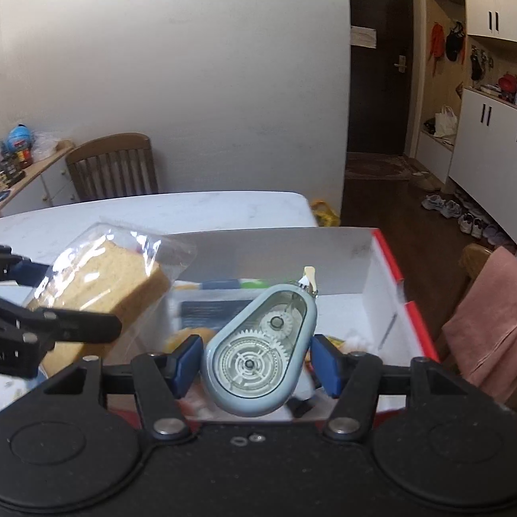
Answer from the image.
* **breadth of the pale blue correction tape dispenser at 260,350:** 4.2 cm
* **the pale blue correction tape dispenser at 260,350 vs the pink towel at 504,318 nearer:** the pale blue correction tape dispenser
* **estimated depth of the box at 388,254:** 28.4 cm
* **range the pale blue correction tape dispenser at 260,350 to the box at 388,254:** 20.5 cm
